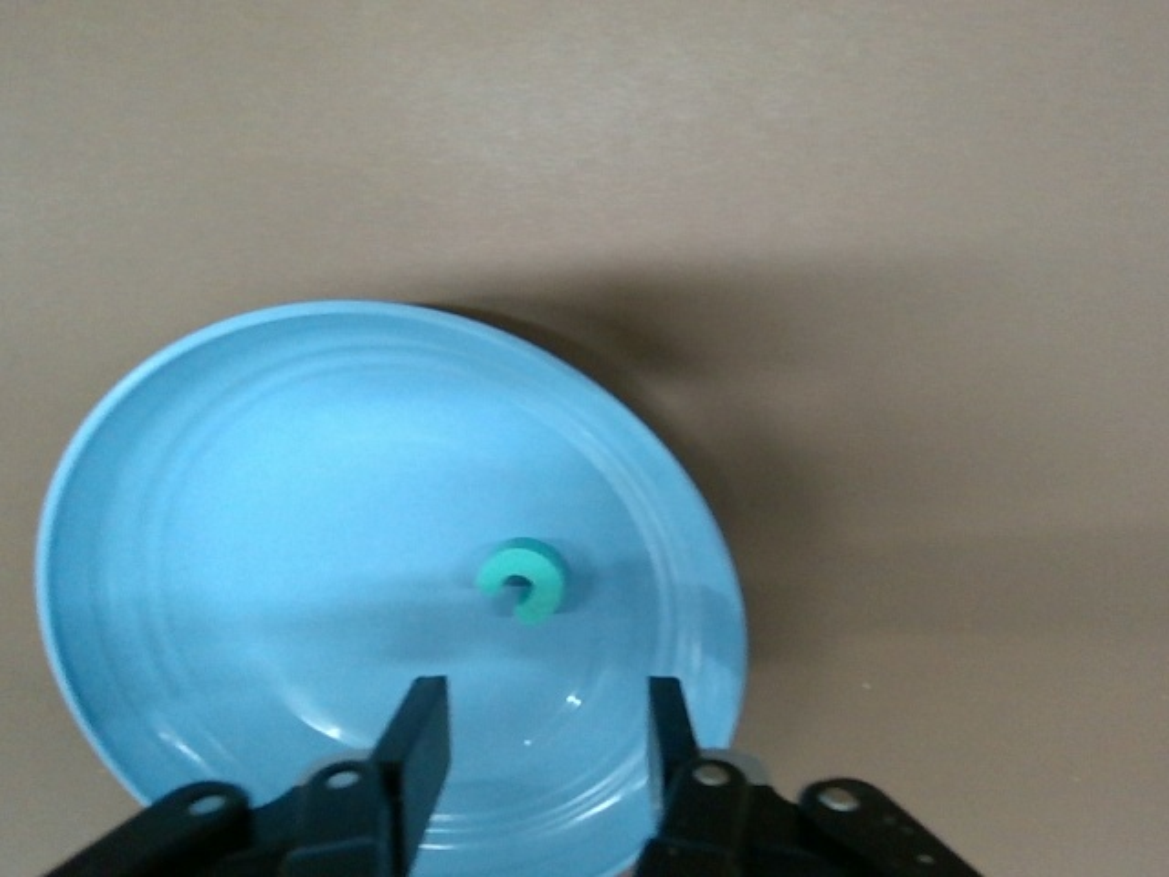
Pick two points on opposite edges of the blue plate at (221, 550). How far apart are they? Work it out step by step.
Actual span: about 19.3 cm
Opposite edges: (50, 490), (744, 680)
Apparent span = sqrt((744 - 50)^2 + (680 - 490)^2) = 720 px
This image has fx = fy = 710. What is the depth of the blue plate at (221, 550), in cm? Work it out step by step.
Distance from the camera = focal length * actual span / apparent span = 710 * 19.3 / 720 = 19.0 cm
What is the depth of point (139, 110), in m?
0.18
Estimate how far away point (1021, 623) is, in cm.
21.1
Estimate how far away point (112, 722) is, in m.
0.21
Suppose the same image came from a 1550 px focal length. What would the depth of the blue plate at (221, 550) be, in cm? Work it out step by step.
Distance from the camera = focal length * actual span / apparent span = 1550 * 19.3 / 720 = 41.5 cm
